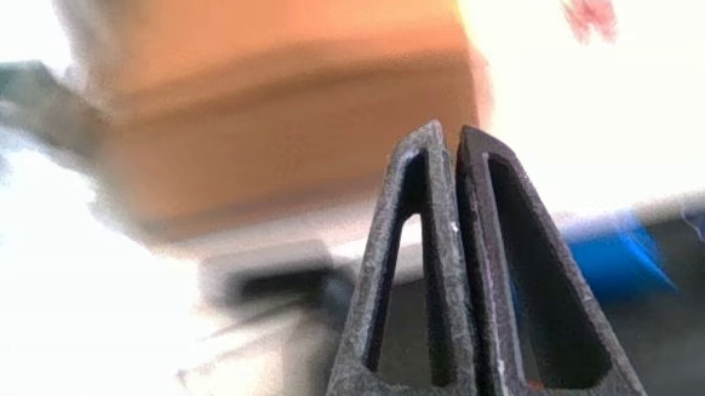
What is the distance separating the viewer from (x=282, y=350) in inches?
23.95

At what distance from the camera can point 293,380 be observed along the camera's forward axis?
589 mm

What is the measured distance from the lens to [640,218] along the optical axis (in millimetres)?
620

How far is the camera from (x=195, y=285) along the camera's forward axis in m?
0.666

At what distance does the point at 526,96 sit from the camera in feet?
2.551

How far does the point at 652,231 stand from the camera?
613 millimetres

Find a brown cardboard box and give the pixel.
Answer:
(286,39)

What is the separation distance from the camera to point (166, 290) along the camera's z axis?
66.2 cm
